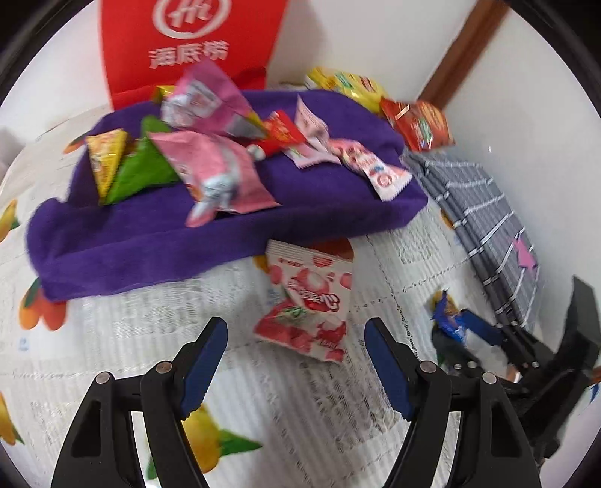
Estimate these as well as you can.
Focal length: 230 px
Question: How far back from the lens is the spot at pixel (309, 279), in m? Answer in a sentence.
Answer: From the viewpoint of this photo, the spot at pixel (309, 279) is 0.160 meters away.

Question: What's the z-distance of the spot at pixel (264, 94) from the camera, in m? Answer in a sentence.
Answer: Relative to the camera, the spot at pixel (264, 94) sits at a depth of 0.238 meters.

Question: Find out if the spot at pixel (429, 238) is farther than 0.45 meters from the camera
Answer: no

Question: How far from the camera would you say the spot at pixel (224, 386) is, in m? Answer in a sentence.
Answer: In this image, the depth of the spot at pixel (224, 386) is roughly 0.126 meters.

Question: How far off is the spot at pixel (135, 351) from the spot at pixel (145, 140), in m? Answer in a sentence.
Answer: The straight-line distance between the spot at pixel (145, 140) and the spot at pixel (135, 351) is 0.152 meters.

